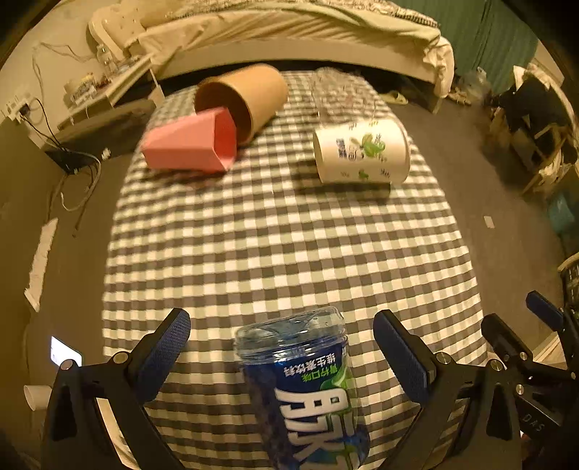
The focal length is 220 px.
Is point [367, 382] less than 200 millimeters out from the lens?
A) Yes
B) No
A
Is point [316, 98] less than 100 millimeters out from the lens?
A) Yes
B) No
B
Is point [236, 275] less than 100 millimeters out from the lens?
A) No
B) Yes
A
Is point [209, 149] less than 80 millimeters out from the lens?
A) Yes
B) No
B
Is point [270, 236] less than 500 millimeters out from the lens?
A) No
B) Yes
B
